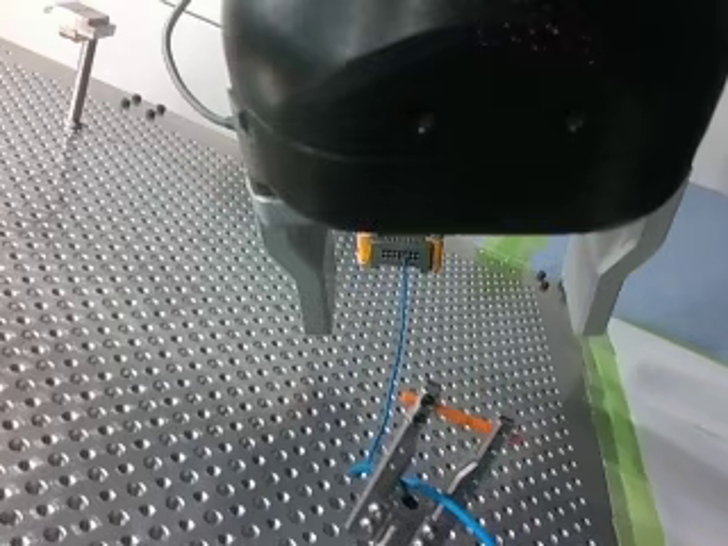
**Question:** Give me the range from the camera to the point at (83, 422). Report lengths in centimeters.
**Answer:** About 37.2 cm.

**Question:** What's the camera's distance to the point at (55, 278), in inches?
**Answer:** The camera is 18.6 in from the point at (55, 278).

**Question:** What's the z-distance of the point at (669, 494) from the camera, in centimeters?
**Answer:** Close to 53.4 cm.

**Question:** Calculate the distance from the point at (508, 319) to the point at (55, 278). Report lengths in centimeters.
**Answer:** Roughly 42.3 cm.

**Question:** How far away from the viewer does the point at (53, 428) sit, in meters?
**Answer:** 0.360 m.

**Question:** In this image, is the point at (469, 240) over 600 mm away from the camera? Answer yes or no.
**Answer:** Yes.

